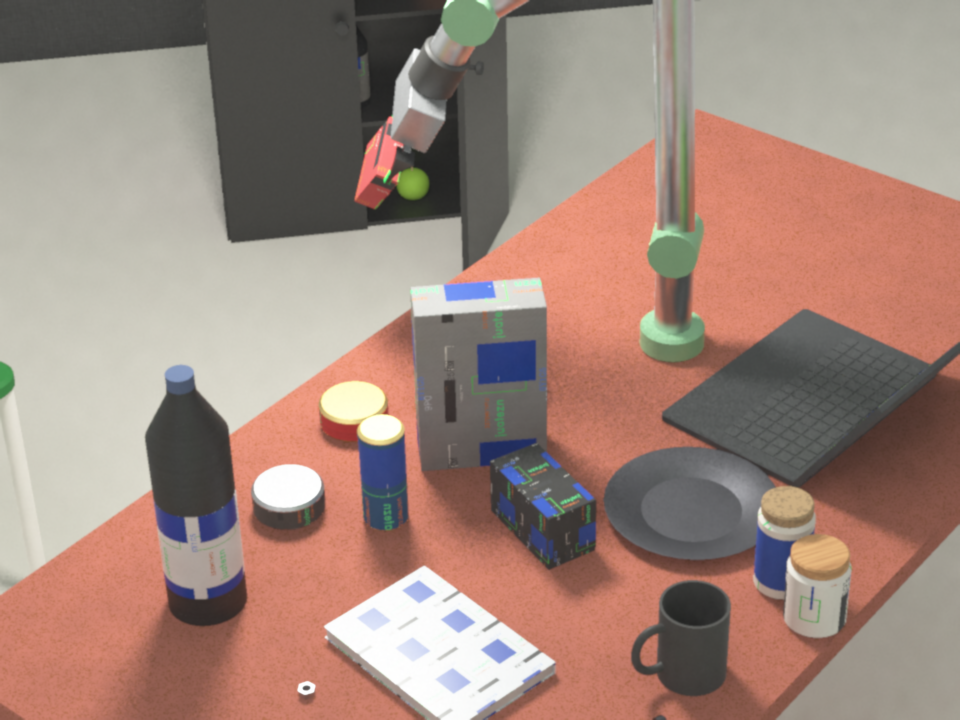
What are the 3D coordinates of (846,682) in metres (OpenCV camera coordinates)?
(0.584, 0.514, 3.383)

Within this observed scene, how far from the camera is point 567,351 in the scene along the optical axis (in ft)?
8.96

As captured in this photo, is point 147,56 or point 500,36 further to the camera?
point 147,56

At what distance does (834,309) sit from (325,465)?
72.3 cm

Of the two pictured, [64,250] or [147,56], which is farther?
[147,56]

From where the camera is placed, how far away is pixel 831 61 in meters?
5.08

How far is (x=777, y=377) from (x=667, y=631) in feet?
1.84

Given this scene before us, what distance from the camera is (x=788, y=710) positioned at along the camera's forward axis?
3.33m

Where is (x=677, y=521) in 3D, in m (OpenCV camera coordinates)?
(0.227, 0.186, 2.447)

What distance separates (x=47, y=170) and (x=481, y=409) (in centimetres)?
248.7

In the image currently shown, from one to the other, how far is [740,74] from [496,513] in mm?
2772

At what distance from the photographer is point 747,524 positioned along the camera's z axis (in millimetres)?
2433

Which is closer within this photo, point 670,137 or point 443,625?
point 443,625

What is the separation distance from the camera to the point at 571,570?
2388 millimetres

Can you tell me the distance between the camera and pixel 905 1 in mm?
5325

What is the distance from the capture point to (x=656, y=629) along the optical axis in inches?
86.08

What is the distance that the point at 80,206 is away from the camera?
4606mm

